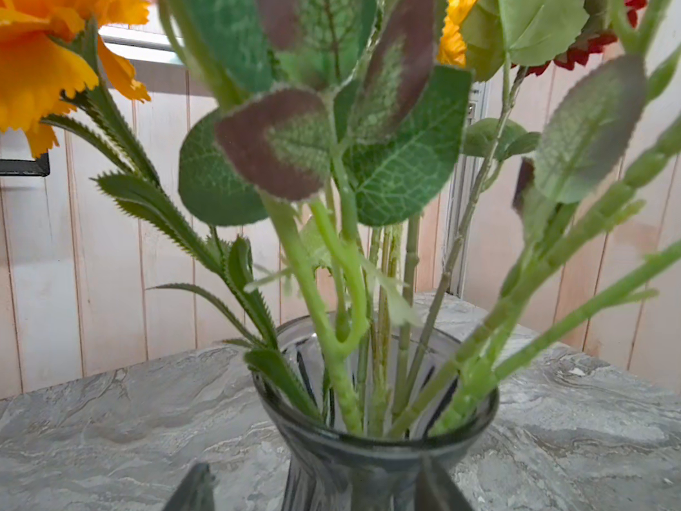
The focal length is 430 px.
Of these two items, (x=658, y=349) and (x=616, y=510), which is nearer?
(x=616, y=510)

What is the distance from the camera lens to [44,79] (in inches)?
4.44

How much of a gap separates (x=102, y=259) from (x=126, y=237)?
0.120ft

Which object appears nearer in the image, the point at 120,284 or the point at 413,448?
the point at 413,448

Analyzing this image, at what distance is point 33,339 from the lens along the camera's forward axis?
0.48 m

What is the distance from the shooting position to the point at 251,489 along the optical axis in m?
0.39

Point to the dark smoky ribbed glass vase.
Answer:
[349,502]

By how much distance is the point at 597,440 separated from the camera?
494mm

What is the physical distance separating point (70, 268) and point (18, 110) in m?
0.44

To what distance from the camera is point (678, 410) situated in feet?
1.83

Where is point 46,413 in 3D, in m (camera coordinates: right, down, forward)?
(-0.318, 0.158, 0.457)

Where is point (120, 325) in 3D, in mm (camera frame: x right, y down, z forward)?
(-281, 82, 539)

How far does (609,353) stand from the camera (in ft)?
2.40

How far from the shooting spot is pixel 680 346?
0.66 metres

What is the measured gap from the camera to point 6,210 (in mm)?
438

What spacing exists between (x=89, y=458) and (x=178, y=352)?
7.69 inches

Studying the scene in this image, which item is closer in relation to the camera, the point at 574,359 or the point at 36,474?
the point at 36,474

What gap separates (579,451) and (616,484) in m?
0.04
